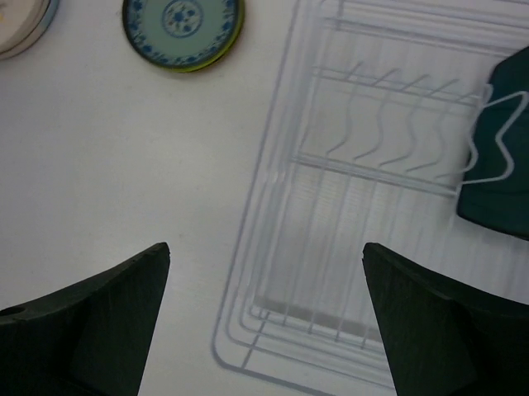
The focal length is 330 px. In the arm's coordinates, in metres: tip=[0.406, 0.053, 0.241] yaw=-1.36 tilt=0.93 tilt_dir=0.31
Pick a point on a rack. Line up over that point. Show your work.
Rack: at (364, 162)
Spot straight below the gripper: (294, 236)
Offset right in the image: about 0.085 m
Offset up in the image: about 0.086 m
Image right, in the arm's axes = (cos(yaw), sin(yaw)) = (cos(-1.36), sin(-1.36)) = (0.209, -0.978)
Image up, in the arm's axes = (-sin(yaw), cos(yaw)) = (0.978, 0.209)
Move = offset right * image right + offset up * image up = 0.085 * (0.209, -0.978) + 0.086 * (0.978, 0.209) = (0.102, -0.065) m
Goal = tip + move = (0.406, 0.053) + (0.102, -0.065) = (0.508, -0.012) m
Distance to move = sqrt(0.102^2 + (-0.065)^2) = 0.121 m
Already lined up (within 0.02 m)? 0.121 >= 0.02, so no
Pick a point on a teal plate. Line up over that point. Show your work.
Teal plate: at (180, 35)
Spot straight below the gripper: (294, 236)
Offset right in the image: about -0.136 m
Offset up in the image: about 0.256 m
Image right, in the arm's axes = (cos(yaw), sin(yaw)) = (cos(-1.36), sin(-1.36)) = (0.209, -0.978)
Image up, in the arm's axes = (-sin(yaw), cos(yaw)) = (0.978, 0.209)
Move = offset right * image right + offset up * image up = -0.136 * (0.209, -0.978) + 0.256 * (0.978, 0.209) = (0.222, 0.187) m
Goal = tip + move = (0.406, 0.053) + (0.222, 0.187) = (0.628, 0.240) m
Distance to move = sqrt(0.222^2 + 0.187^2) = 0.290 m
Already lined up (within 0.02 m)? 0.290 >= 0.02, so no
